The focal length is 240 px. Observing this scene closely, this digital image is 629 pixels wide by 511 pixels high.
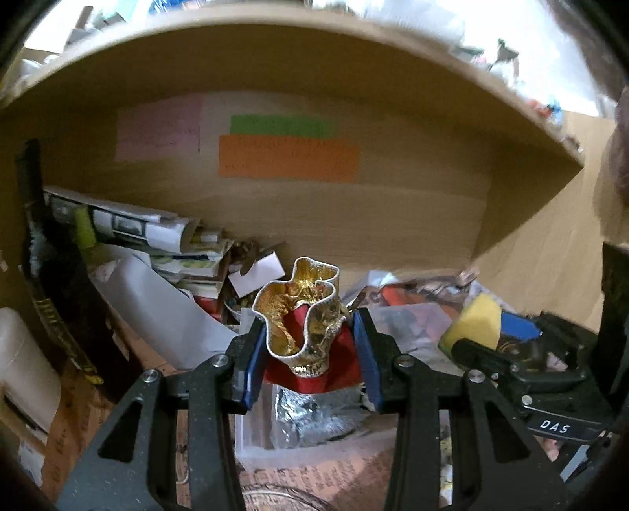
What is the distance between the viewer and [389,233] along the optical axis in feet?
1.359

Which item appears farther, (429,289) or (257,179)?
(429,289)

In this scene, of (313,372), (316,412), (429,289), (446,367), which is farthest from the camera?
(429,289)

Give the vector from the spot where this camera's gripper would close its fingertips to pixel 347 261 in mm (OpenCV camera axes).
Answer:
(59, -22, 292)

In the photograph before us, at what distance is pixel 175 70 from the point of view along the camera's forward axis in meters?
0.149

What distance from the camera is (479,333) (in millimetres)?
132

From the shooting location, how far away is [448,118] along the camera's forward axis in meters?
0.285

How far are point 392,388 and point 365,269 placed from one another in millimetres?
376

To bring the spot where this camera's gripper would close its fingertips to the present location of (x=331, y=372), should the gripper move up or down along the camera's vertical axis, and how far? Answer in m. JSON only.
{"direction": "down", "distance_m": 0.025}

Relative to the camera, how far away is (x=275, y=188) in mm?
343

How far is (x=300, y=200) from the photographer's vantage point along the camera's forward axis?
0.358m

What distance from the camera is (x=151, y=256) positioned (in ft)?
0.735

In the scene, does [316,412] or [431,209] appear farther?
[431,209]

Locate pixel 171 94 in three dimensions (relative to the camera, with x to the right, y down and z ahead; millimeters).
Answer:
(-201, -224, 239)

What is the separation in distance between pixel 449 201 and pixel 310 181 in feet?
0.896

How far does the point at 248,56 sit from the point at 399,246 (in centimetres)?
38.7

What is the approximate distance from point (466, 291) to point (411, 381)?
53.0cm

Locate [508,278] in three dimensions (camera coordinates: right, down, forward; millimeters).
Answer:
(390, 48, 367)

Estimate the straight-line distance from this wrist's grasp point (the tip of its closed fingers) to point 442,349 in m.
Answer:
0.100

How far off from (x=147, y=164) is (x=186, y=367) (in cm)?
28.8

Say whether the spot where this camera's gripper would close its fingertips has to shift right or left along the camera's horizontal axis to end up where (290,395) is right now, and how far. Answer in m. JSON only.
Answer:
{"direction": "left", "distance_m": 0.020}

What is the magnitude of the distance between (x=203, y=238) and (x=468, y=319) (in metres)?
0.312

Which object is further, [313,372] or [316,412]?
[316,412]

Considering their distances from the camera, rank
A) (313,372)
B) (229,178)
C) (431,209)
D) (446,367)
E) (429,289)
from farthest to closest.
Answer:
(429,289) → (431,209) → (229,178) → (446,367) → (313,372)

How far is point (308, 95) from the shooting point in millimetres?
286

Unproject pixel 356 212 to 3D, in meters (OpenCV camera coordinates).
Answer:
(0.068, -0.068, 0.384)

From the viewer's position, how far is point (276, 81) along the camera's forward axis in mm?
227
